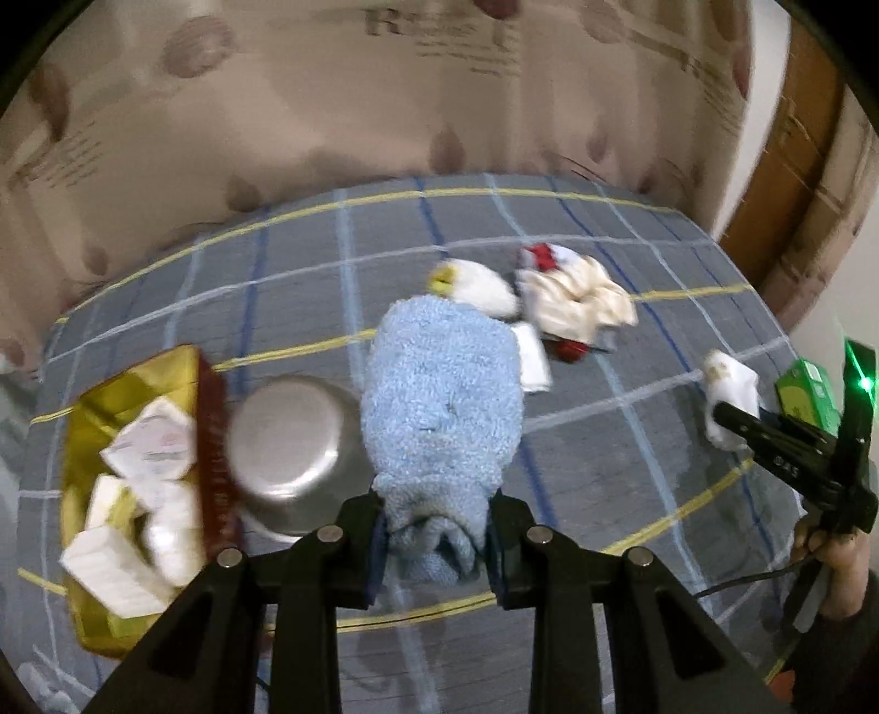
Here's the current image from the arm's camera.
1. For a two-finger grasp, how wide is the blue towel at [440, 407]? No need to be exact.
About 2 inches.
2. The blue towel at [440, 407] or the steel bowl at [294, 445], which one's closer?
The blue towel.
